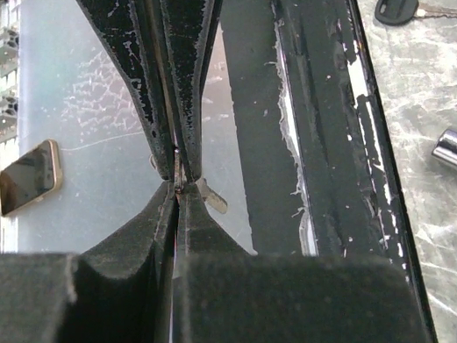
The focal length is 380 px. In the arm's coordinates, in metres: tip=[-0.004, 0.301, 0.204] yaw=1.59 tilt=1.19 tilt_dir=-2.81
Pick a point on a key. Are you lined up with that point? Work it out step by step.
Key: pixel (400, 7)
Going straight down, the gripper lands at: (335, 206)
Error right in the image ≈ 0.062 m
Error up in the image ≈ 0.147 m
Image right, in the arm's axes = (cos(yaw), sin(yaw)) = (cos(1.59), sin(1.59)) = (-0.019, 1.000)
Image up, in the arm's axes = (-sin(yaw), cos(yaw)) = (-1.000, -0.019)
Move = error right · image right + error up · image up = 0.062 · (-0.019, 1.000) + 0.147 · (-1.000, -0.019) = (-0.148, 0.059) m
Goal = tip + move = (-0.004, 0.301) + (-0.148, 0.059) = (-0.152, 0.360) m
Distance to move = √((-0.148)² + 0.059²) = 0.159 m
Lined up (within 0.02 m)? 0.159 ≥ 0.02, so no
